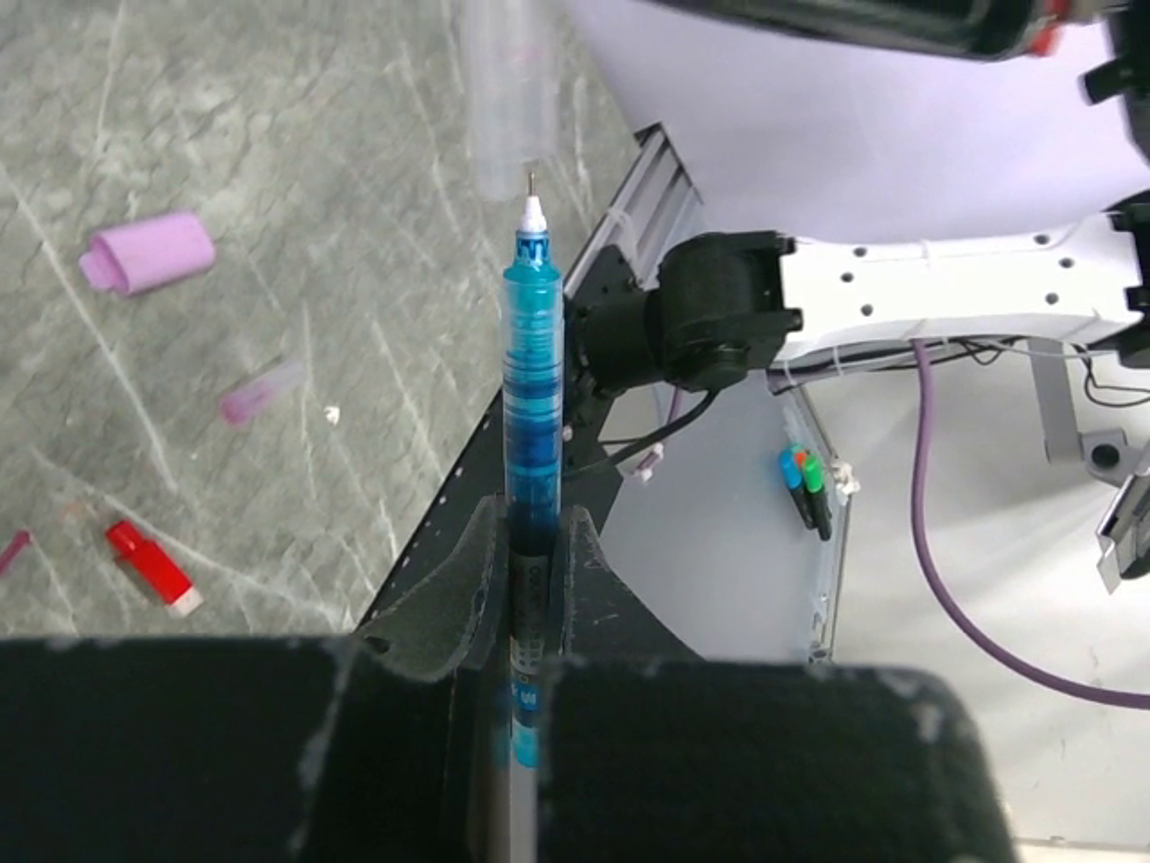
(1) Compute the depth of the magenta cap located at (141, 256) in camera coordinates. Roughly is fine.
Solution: 26 cm
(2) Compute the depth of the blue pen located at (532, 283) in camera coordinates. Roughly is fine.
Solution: 10 cm
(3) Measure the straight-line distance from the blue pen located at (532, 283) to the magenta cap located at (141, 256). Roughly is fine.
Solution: 23 cm
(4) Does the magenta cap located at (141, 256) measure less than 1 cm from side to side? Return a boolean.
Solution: false
